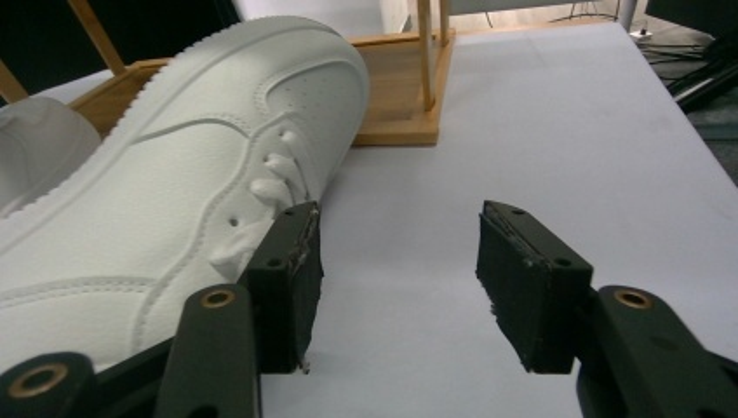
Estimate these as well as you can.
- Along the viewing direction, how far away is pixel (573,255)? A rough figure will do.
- 3 in
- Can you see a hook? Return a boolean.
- false
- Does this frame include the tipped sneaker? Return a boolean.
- true
